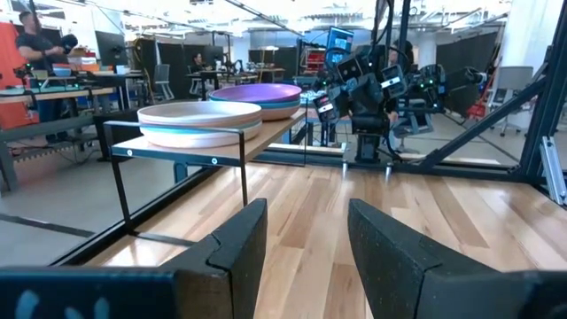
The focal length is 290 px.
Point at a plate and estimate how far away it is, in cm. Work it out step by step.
Position in the image: (262, 92)
Opposite edges: (209, 94), (300, 91)
Span in pixels = √((300 - 209)² + (94 - 91)²) = 91 px
Real span ≈ 20.1 cm
Depth = focal length · real span / span in pixels = 290 · 20.1 / 91 = 64.1 cm
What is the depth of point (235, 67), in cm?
429.7
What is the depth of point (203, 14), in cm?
411.8
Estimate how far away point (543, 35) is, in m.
3.770
